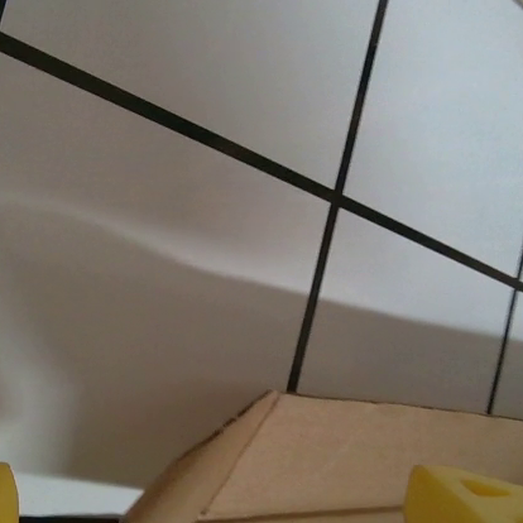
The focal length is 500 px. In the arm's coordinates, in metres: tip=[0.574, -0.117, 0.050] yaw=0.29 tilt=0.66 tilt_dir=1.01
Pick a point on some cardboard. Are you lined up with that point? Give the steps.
Cardboard: pixel (277, 512)
Going straight down, the gripper lands at: (137, 438)
Error right in the image ≈ 0.046 m
Error up in the image ≈ -0.029 m
Image right, in the arm's axes = (cos(yaw), sin(yaw)) = (cos(0.29), sin(0.29)) = (0.958, 0.286)
Image up, in the arm's axes = (-sin(yaw), cos(yaw)) = (-0.286, 0.958)
Move = error right · image right + error up · image up = 0.046 · (0.958, 0.286) + (-0.029) · (-0.286, 0.958) = (0.052, -0.015) m
New position = tip + move = (0.574, -0.117) + (0.052, -0.015) = (0.626, -0.132) m
Distance to move = √(0.052² + (-0.015)²) = 0.054 m
Lined up (within 0.02 m)? 0.054 ≥ 0.02, so no
